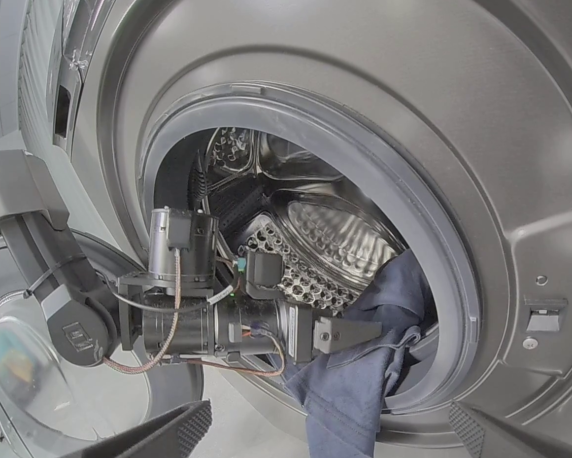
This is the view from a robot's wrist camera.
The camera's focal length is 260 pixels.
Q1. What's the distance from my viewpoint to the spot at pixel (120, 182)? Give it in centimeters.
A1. 27.3 cm

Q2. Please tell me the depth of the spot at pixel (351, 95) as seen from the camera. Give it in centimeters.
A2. 9.8 cm

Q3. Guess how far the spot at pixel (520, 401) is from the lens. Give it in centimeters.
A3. 10.0 cm

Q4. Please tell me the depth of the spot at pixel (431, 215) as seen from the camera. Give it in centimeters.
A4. 9.4 cm

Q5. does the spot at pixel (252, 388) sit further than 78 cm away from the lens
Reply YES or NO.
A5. NO

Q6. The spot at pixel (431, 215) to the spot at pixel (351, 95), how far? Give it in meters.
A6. 0.059 m

